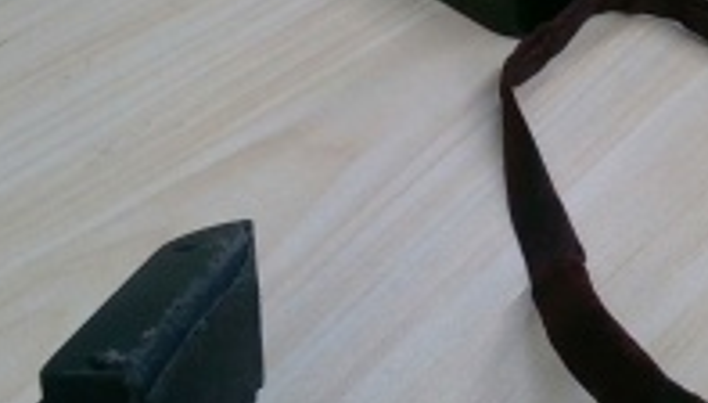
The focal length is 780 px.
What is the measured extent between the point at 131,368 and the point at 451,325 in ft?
0.389

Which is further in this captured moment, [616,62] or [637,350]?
[616,62]

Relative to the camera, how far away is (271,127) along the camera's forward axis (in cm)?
22.0

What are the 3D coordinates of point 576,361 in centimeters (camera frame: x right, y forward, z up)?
(4.9, 16.7, -3.5)

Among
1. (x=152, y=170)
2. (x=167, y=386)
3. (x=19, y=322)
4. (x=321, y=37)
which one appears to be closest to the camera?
(x=167, y=386)

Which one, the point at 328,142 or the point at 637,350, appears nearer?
the point at 637,350

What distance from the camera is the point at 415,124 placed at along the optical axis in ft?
0.720

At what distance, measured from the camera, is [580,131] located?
21.5 centimetres

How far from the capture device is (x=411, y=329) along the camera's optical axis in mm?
179

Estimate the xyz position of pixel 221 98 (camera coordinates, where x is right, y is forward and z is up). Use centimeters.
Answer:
(-3.7, 22.8, 2.9)

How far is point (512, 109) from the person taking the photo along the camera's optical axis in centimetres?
20.9

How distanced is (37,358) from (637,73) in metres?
0.178

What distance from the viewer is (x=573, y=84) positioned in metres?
0.227

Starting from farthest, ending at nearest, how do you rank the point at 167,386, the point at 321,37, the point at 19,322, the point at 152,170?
the point at 321,37 > the point at 152,170 > the point at 19,322 > the point at 167,386

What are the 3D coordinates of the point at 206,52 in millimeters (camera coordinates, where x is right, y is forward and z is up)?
(-43, 241, 44)

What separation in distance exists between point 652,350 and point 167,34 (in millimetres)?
168

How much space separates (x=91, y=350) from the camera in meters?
0.072

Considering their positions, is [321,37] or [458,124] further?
[321,37]

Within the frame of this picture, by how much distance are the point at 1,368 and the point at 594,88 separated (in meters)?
0.170

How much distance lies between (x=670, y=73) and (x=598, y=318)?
3.84 inches

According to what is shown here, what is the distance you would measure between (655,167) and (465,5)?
80mm

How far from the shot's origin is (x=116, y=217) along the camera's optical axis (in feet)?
0.670

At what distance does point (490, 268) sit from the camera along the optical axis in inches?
7.42
